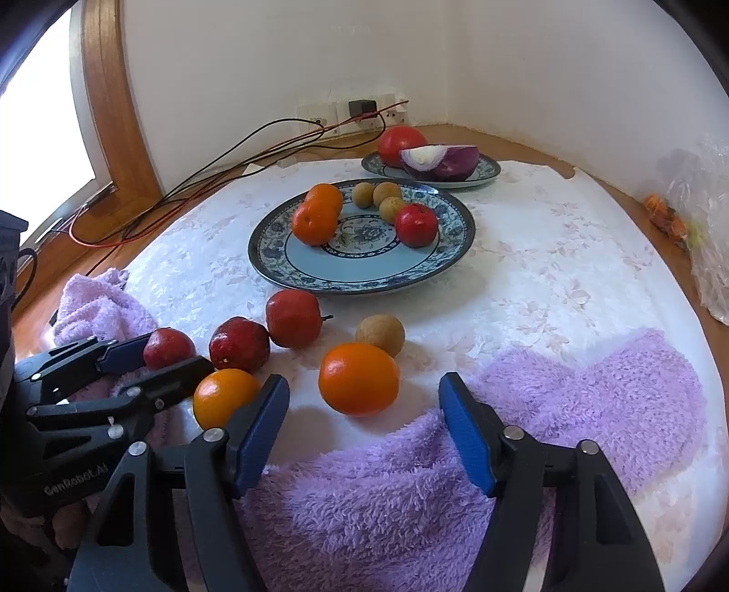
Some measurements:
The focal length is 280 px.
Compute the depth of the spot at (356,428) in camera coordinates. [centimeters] 11.6
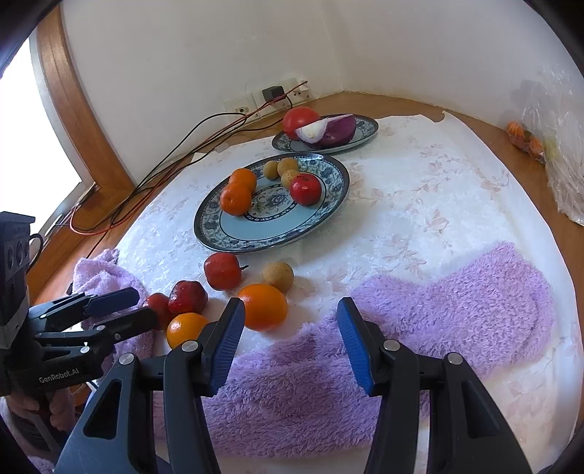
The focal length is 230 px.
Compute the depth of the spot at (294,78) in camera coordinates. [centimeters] 51.9
